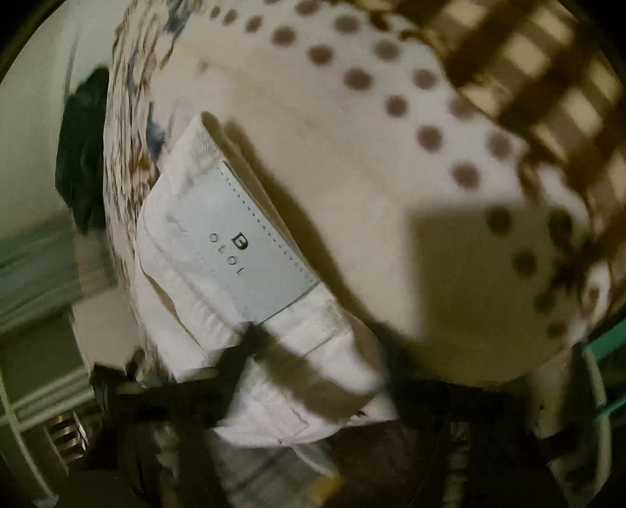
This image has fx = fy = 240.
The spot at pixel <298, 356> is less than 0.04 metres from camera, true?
nope

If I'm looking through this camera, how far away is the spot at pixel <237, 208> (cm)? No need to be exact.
8 centimetres.

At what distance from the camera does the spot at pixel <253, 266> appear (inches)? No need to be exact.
Somewhere near 4 inches.

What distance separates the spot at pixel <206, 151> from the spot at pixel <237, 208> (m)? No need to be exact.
That's roughly 0.03 metres.

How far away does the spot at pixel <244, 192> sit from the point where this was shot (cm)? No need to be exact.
Estimated at 8 centimetres.

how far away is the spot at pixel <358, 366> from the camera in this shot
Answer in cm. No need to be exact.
It's 8 centimetres away.

